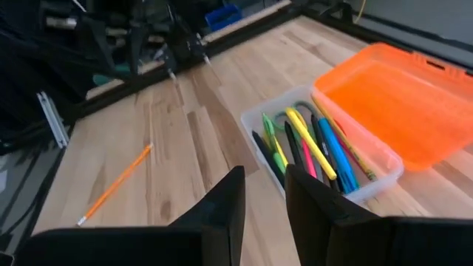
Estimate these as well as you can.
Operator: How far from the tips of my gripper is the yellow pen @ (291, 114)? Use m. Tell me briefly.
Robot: Around 0.268 m, I'd say.
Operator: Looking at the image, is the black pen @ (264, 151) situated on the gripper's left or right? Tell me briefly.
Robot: Right, that's it.
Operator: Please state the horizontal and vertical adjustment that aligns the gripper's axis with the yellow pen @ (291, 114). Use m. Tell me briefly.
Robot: It's 0.066 m right and 0.044 m down.
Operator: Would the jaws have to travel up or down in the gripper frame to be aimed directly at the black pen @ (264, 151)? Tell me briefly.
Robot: It's down.
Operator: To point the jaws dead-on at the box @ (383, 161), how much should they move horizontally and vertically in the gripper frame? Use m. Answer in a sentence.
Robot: It's 0.160 m right and 0.075 m down in the gripper's frame.
